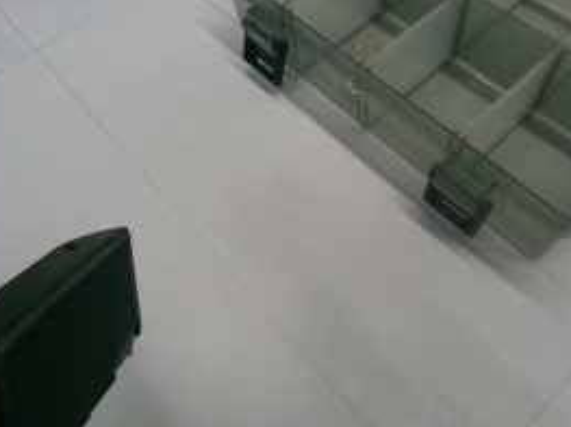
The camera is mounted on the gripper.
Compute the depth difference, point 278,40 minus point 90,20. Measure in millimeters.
approx. -67 mm

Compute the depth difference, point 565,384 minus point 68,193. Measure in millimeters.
approx. -69 mm

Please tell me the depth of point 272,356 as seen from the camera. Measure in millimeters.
approx. 183 mm

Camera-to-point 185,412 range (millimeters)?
approx. 179 mm

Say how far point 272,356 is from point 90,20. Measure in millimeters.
approx. 222 mm

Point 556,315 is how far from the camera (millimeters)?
approx. 173 mm

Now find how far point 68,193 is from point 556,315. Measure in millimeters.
approx. 220 mm

